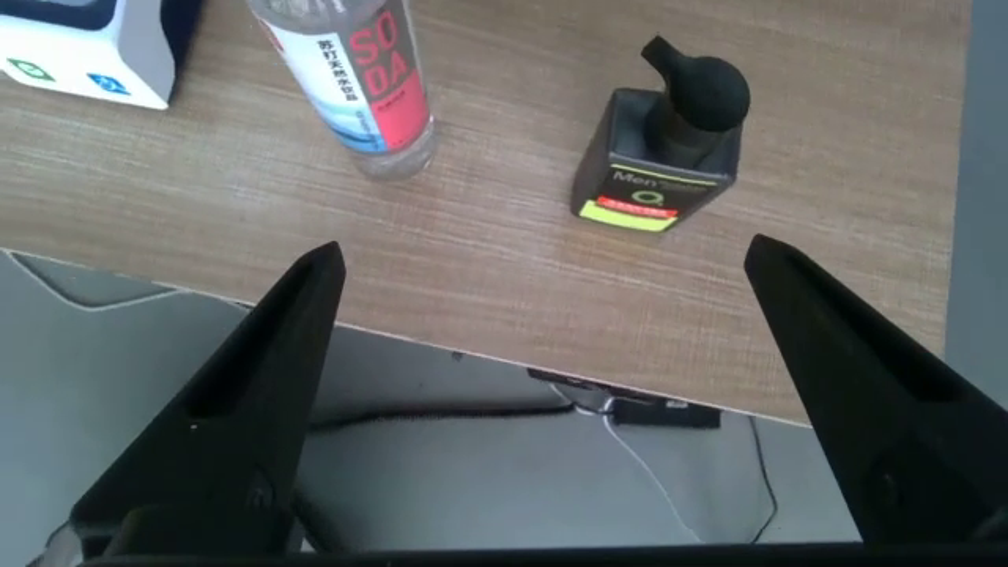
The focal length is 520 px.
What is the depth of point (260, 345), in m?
0.089
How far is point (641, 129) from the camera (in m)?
0.228
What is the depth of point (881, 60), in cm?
34.1
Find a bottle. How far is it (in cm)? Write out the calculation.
Position in the image: (659, 164)
Edges: (602, 120), (737, 169)
Apparent size = sqrt((737 - 602)^2 + (169 - 120)^2) = 144 px
Physical size: about 6.4 cm
Depth = focal length * physical size / apparent size = 520 * 6.4 / 144 = 23.1 cm
